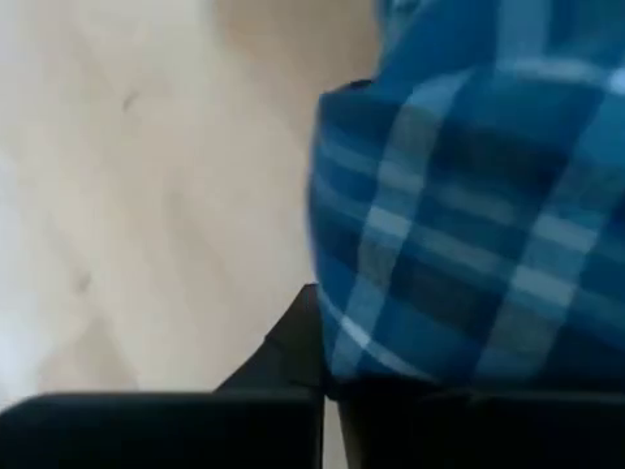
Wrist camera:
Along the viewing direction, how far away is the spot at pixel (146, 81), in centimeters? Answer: Around 17.1 cm
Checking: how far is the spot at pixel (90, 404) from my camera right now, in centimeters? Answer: Around 3.4 cm
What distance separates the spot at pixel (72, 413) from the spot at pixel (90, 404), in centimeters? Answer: Around 0.2 cm
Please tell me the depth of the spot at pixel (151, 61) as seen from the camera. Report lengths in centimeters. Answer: Around 17.3 cm
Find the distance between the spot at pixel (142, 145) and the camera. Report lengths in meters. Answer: Around 0.164 m
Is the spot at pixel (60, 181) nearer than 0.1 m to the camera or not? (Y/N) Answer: N
